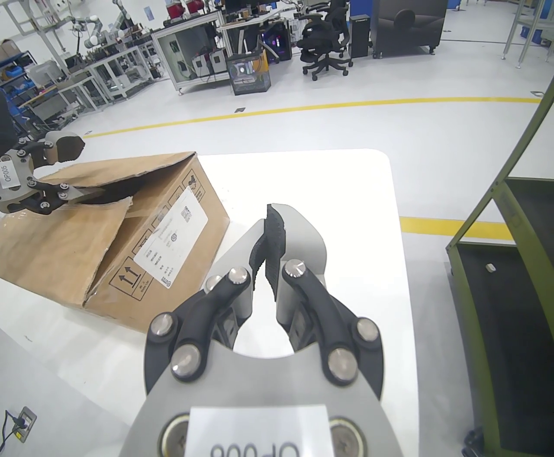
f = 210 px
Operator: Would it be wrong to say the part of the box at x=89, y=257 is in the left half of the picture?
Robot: no
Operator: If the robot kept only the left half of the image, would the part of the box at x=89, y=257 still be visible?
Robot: yes
